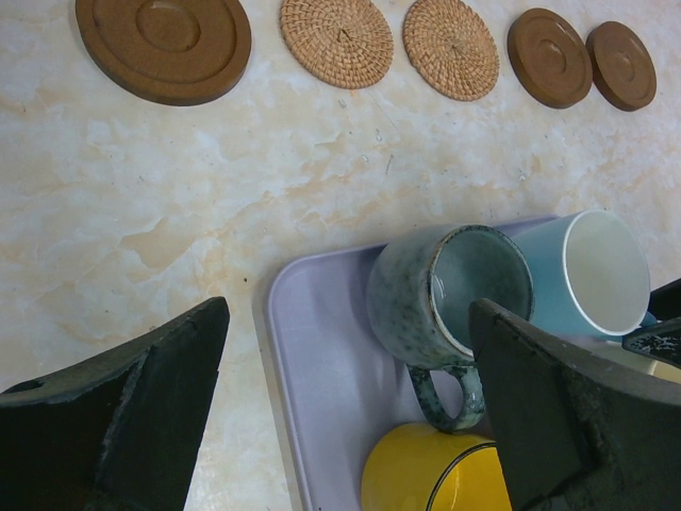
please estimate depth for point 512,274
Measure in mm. 266 mm
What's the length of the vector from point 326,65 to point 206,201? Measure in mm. 147 mm
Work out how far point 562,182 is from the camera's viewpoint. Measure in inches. 16.4 in
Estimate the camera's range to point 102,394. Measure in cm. 7.6 cm
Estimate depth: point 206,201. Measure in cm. 27.6 cm
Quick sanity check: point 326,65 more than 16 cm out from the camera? Yes
